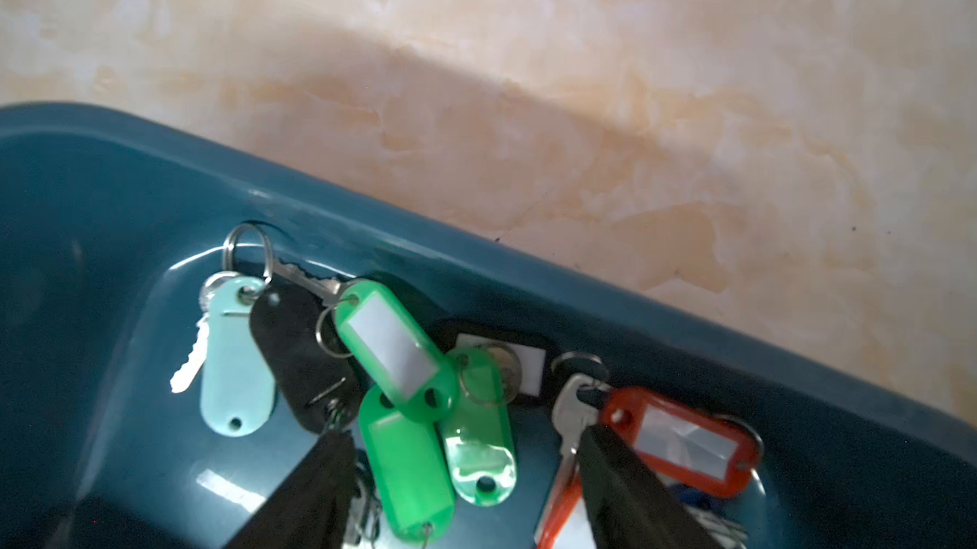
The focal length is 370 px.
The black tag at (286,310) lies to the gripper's left.
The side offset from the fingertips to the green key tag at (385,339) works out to 1.0 inches left.
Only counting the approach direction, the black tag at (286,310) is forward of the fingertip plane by 1.5 inches.
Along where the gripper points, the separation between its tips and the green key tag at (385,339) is 1.1 inches.
